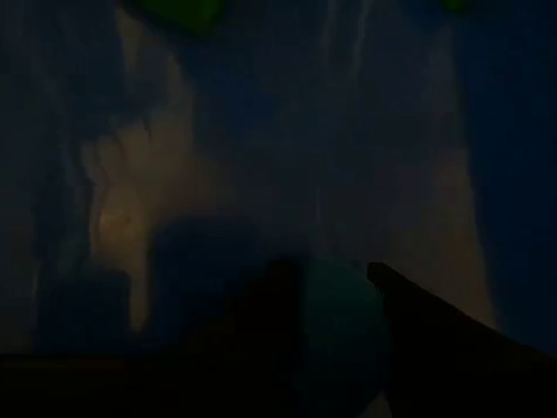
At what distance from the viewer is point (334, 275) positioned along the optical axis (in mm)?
94

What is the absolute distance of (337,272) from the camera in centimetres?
9.5

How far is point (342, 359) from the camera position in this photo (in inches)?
3.40

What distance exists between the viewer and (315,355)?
87 mm

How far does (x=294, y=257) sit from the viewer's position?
0.104 m

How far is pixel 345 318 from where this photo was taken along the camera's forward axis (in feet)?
0.293

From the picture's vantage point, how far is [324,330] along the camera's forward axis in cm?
8.9

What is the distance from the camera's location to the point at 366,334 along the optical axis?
8.8 cm

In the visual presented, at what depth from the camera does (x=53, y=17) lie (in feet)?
0.326
